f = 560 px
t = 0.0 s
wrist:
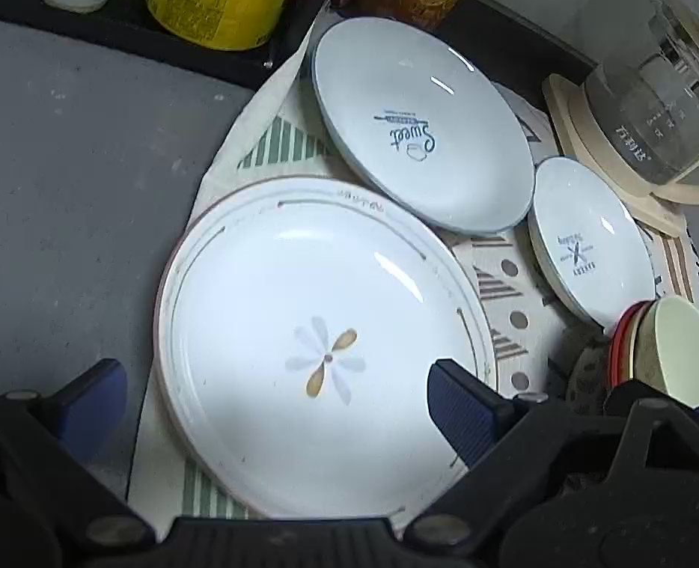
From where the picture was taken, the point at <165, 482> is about 0.24m away.
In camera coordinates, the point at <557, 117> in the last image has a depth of 0.54m.
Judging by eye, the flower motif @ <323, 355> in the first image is 0.31m from the camera.
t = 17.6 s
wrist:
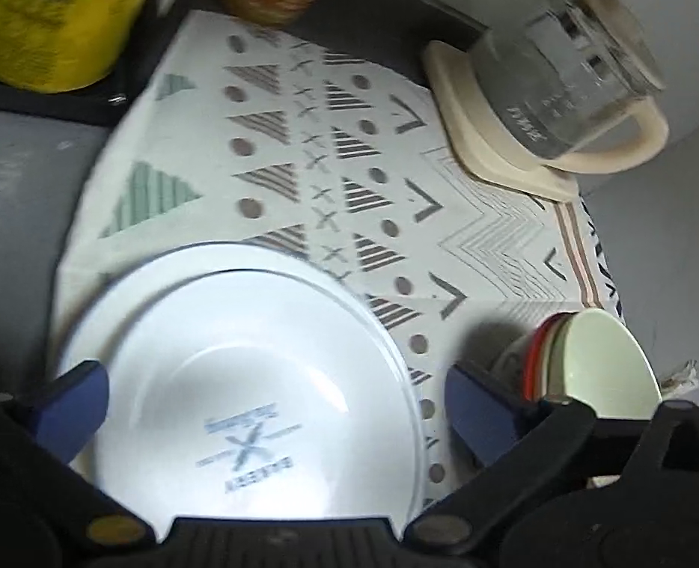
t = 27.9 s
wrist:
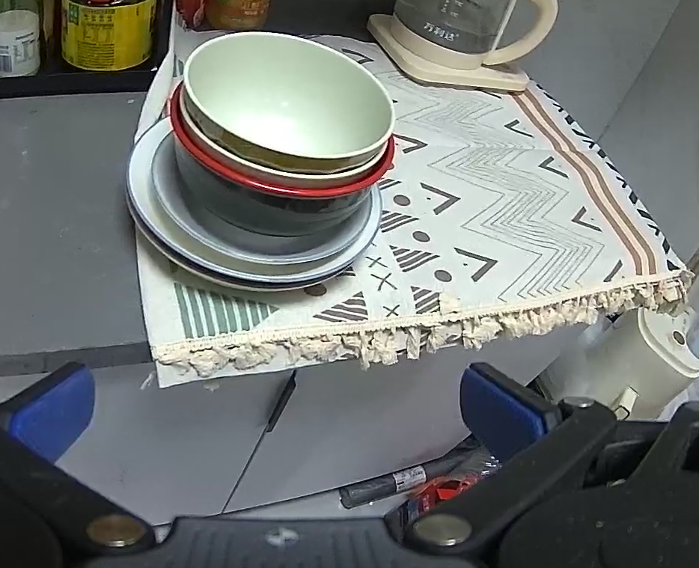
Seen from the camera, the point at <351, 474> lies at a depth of 0.98m.
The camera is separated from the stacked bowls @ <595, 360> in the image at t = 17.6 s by 0.40m.
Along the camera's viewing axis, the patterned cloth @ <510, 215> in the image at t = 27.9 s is 0.57m out.
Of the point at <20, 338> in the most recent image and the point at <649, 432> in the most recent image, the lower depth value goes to the point at <649, 432> in the most recent image.
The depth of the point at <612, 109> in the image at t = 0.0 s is 0.49m.
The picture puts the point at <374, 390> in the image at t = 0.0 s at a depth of 0.31m.
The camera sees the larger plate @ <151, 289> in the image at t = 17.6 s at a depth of 0.25m.
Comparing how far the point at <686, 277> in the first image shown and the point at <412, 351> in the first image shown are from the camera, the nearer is the point at <412, 351> in the first image shown.
